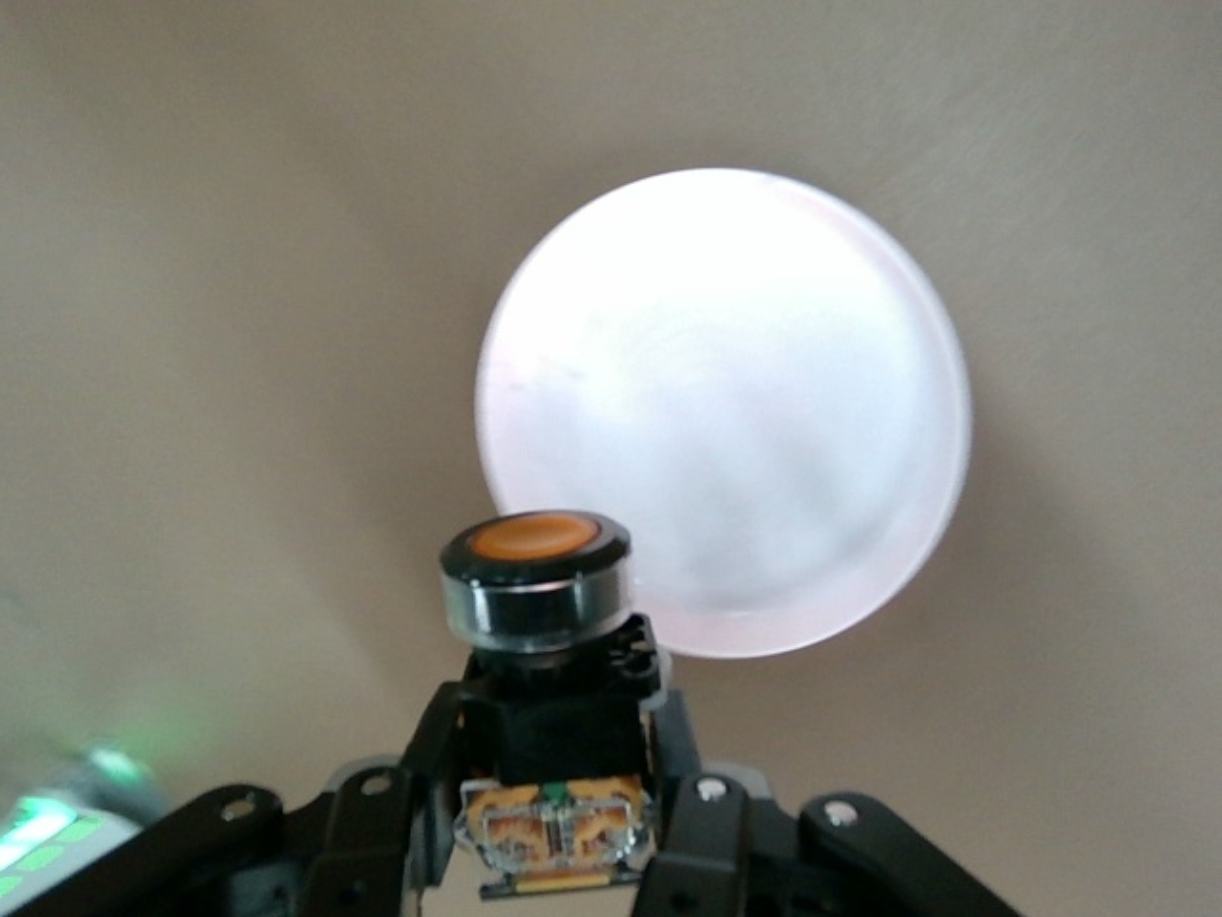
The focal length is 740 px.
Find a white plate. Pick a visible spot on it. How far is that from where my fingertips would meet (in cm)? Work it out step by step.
Where the fingertips would meet: at (567, 730), depth ≈ 16.4 cm
White plate: at (722, 363), depth ≈ 28.3 cm
Forward = object depth − fingertip depth = 28.3 − 16.4 = 11.9 cm
Right of the fingertips ≈ 5.2 cm
Down from the fingertips ≈ -9.7 cm
Distance = √(forward² + right² + down²) = √(11.9² + 5.2² + (-9.7)²) = 16.2 cm
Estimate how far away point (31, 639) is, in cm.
48.1
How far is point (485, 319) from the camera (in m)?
0.32
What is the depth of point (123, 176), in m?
0.37
